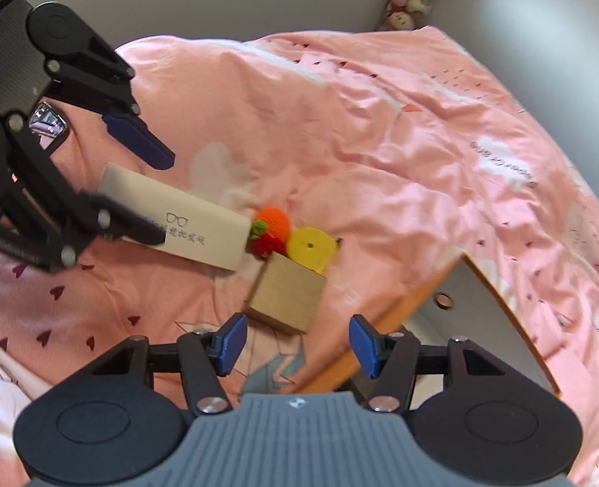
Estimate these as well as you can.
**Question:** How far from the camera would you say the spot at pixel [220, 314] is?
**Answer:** Maybe 0.278 metres.

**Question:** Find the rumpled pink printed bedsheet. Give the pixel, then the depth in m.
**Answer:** [401, 152], 0.408 metres

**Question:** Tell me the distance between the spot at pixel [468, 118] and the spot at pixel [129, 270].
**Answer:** Approximately 0.695 metres.

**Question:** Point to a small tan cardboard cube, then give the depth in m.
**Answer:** [288, 300], 0.260 metres

